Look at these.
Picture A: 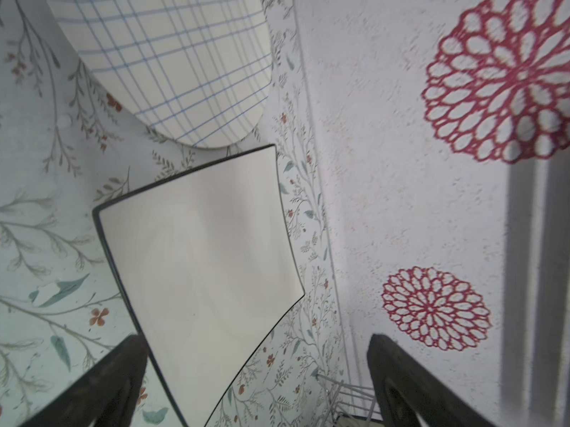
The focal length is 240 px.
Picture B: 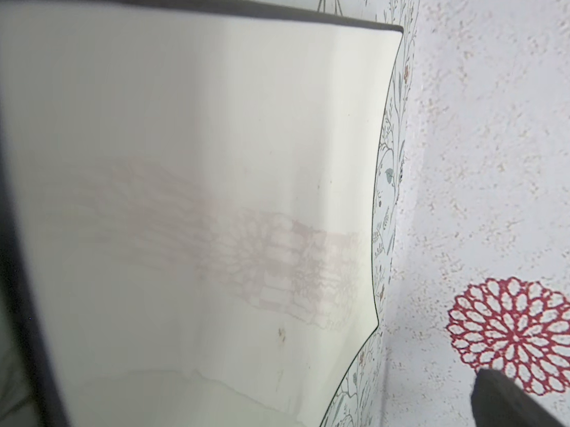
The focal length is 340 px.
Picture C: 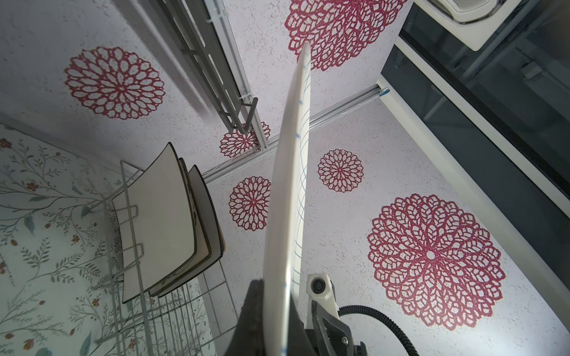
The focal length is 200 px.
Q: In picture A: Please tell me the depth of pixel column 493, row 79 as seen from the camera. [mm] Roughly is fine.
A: 356 mm
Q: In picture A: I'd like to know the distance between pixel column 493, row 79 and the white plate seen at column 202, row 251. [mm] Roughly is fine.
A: 432 mm
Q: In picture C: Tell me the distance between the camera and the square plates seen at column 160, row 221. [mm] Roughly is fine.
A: 369 mm
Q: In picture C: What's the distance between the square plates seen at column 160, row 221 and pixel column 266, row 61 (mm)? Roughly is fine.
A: 434 mm
